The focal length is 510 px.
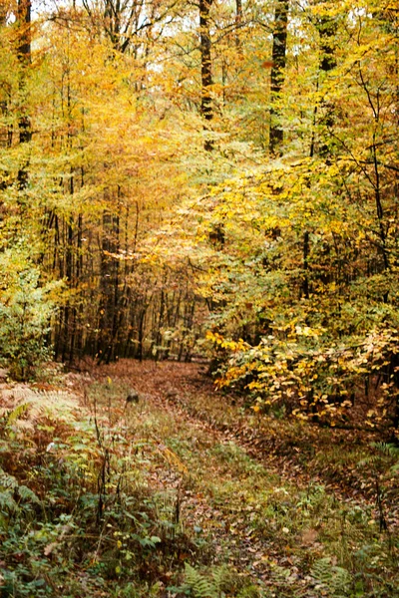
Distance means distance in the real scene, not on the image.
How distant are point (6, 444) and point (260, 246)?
772 cm

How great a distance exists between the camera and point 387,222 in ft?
30.3

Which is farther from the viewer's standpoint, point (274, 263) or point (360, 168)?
point (274, 263)

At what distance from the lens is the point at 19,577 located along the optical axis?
3.88 m

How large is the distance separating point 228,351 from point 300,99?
28.4 feet

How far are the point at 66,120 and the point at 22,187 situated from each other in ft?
12.7

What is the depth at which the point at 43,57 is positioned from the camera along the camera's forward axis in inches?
635

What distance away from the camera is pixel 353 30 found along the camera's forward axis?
9.33 meters

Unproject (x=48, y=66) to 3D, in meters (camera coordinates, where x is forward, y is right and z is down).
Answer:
(17.48, -5.22, -8.05)

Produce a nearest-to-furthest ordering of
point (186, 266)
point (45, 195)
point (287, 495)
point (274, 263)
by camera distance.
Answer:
point (287, 495) → point (274, 263) → point (45, 195) → point (186, 266)

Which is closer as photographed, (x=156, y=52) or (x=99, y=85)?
(x=156, y=52)

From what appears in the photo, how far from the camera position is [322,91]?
311 inches

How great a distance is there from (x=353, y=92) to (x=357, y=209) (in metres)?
2.01

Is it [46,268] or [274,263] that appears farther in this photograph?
[46,268]

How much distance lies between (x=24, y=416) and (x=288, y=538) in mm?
3805

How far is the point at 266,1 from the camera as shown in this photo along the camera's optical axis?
46.2 feet

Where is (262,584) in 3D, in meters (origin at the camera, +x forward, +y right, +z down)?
(5.20, 0.65, 2.94)

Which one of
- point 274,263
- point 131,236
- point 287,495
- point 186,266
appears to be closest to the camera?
point 287,495

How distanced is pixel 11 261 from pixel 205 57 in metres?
9.78

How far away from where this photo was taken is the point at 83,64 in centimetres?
1930

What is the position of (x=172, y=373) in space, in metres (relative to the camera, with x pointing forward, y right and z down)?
(23.95, -1.30, 3.52)

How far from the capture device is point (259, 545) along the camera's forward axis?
6.36 meters

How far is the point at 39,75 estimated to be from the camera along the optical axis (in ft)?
53.1
